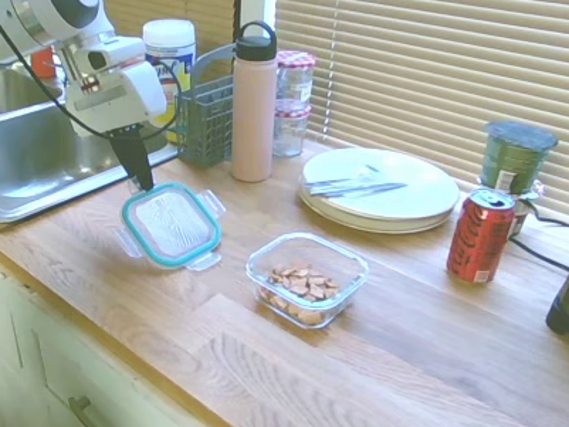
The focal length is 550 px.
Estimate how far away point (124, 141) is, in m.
0.80
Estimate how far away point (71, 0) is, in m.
0.64
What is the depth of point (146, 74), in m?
0.72
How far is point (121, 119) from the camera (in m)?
0.77
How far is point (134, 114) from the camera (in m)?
0.74
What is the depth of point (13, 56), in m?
0.68
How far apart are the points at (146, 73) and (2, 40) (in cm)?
17.7
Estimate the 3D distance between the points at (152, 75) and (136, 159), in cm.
13.3
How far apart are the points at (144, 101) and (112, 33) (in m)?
0.12
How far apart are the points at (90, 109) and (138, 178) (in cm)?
12.2
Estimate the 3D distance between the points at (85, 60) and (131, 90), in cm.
7.8
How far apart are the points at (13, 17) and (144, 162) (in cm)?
26.4
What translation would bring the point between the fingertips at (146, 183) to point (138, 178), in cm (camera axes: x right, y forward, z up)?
-1.1, -1.1, 0.8
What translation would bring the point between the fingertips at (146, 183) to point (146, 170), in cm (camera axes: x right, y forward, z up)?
0.1, -1.2, 1.8
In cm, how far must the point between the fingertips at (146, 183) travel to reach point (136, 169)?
3.0
